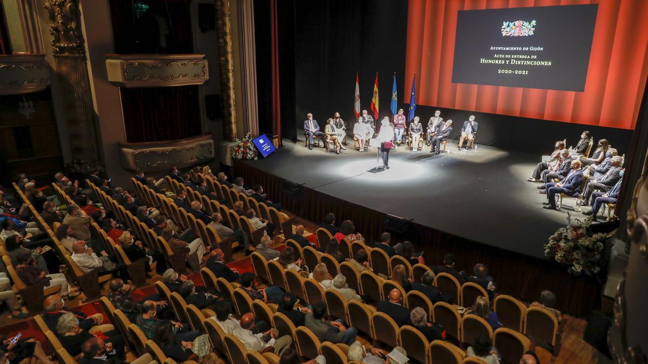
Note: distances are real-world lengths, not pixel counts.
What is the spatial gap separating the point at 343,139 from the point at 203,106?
3.86 metres

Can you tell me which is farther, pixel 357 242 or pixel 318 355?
pixel 357 242

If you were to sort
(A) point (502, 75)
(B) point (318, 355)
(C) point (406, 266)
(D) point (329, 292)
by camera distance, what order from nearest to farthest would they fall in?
1. (B) point (318, 355)
2. (D) point (329, 292)
3. (C) point (406, 266)
4. (A) point (502, 75)

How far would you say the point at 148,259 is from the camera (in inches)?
256

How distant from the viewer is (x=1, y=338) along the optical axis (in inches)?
169

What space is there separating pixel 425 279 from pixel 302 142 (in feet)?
27.4

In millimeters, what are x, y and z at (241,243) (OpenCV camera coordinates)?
(-1329, 994, 7219)

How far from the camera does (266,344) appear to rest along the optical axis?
4.26 metres

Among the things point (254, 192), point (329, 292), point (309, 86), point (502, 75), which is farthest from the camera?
point (309, 86)

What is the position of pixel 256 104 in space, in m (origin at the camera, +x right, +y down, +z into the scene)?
(-1.74, -2.01, 11.58)

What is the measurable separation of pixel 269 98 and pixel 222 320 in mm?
8516

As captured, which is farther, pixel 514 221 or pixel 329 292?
pixel 514 221

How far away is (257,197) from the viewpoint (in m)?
8.34

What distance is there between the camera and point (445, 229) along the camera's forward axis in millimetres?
6918

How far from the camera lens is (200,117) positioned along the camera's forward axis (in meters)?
11.5

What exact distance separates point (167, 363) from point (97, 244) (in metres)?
3.72

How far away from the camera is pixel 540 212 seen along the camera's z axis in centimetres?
764

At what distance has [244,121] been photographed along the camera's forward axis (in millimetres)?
11492

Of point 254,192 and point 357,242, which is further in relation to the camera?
point 254,192

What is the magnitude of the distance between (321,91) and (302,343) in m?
11.8

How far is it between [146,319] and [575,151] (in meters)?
9.25

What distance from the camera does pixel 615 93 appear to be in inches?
390

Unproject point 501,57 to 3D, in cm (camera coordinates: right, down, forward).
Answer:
(456, -320, 1146)
